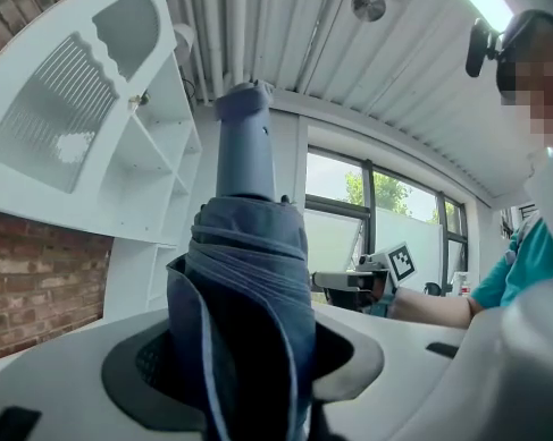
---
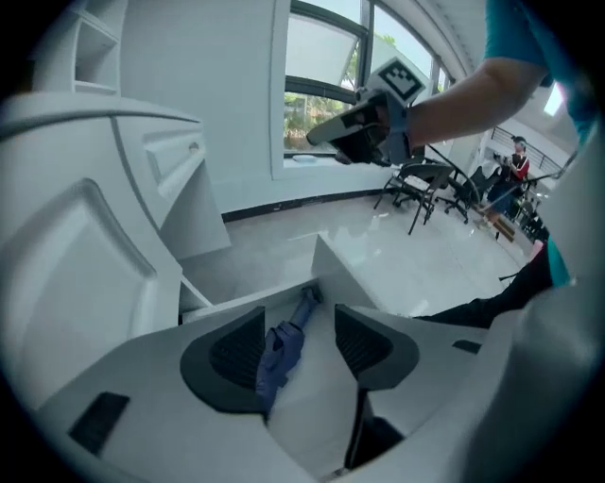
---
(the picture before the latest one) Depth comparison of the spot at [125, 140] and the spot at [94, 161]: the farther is the spot at [125, 140].
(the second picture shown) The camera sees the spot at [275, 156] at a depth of 1065 mm.
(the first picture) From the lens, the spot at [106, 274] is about 607 mm away.
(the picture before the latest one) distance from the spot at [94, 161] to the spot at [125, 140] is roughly 284 mm
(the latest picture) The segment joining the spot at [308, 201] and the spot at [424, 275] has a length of 1357 mm.
